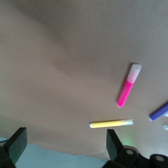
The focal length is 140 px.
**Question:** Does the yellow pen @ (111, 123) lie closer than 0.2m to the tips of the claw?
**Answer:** No.

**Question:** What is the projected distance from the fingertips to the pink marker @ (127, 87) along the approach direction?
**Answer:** ~4.1in.

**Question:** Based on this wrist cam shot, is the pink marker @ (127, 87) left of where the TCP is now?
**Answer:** No.

